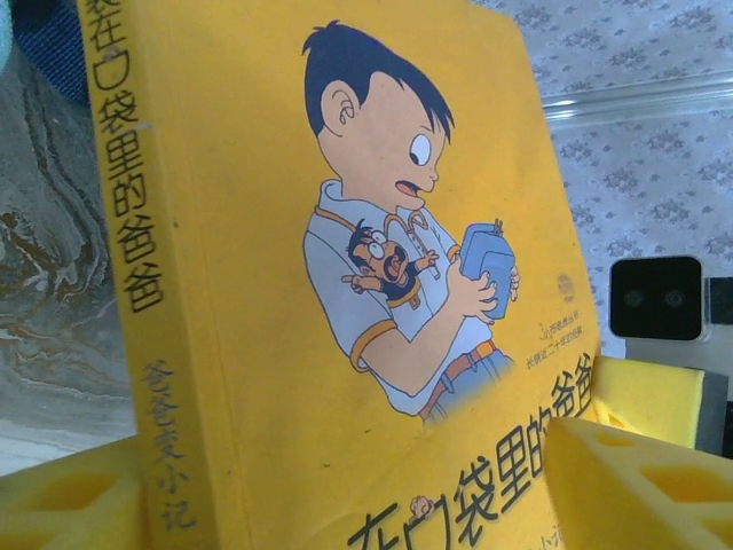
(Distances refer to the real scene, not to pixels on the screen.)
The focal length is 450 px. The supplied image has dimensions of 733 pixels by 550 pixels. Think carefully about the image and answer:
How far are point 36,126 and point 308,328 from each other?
0.16 metres

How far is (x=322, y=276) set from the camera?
0.08 m

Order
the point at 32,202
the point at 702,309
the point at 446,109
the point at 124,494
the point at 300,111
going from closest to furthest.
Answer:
1. the point at 124,494
2. the point at 300,111
3. the point at 446,109
4. the point at 32,202
5. the point at 702,309

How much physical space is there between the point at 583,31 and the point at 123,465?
731 mm

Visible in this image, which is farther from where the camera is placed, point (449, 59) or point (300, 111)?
point (449, 59)

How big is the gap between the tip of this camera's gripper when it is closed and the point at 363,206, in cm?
5.0

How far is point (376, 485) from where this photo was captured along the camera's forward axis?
0.271ft

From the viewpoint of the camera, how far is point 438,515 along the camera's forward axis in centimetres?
9.2

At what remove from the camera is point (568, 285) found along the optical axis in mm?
148

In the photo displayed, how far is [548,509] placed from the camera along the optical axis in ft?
0.39

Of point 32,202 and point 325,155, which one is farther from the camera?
point 32,202

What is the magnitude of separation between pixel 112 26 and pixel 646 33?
737 mm

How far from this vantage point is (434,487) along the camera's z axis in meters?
0.09

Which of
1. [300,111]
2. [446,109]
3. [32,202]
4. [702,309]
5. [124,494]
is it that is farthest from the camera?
[702,309]

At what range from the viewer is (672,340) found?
0.704 feet

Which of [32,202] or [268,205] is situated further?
[32,202]

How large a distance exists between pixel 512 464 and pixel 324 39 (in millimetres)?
109

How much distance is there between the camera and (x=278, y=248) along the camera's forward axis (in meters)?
0.08

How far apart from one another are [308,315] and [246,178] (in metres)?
0.03

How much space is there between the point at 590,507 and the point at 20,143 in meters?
0.21

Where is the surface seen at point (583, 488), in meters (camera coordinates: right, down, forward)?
(0.036, 0.037, 0.077)

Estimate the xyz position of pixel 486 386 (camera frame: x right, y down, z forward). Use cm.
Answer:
(2.8, 2.7, 11.1)

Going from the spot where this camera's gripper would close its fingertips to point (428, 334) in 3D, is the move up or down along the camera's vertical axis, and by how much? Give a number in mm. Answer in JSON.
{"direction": "up", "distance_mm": 22}

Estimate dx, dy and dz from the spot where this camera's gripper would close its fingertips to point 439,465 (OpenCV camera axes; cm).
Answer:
(1.3, 0.5, 0.2)

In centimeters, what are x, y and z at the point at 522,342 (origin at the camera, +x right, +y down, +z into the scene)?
(4.2, 1.8, 12.5)

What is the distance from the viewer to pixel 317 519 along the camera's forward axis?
0.238 feet

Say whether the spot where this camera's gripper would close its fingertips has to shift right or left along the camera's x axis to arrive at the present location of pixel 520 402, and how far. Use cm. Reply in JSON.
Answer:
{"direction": "right", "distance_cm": 3.8}
